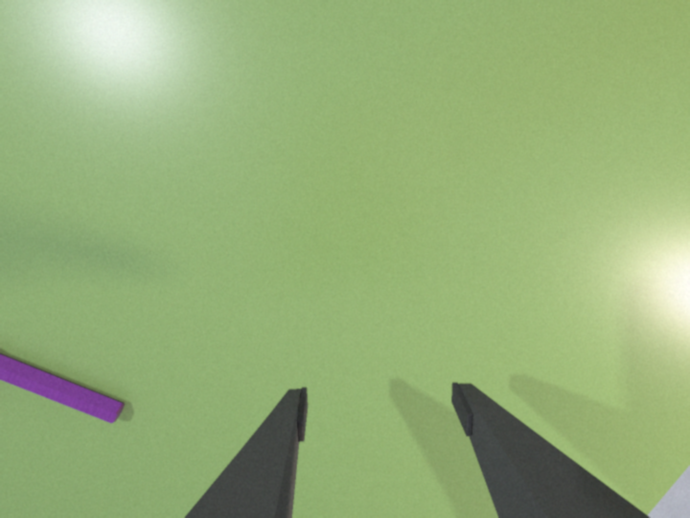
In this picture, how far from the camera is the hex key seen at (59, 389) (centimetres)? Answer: 18.0
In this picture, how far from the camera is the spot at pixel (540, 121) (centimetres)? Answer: 17.0
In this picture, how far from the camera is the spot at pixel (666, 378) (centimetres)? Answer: 19.8
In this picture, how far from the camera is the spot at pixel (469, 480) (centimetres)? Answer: 20.6
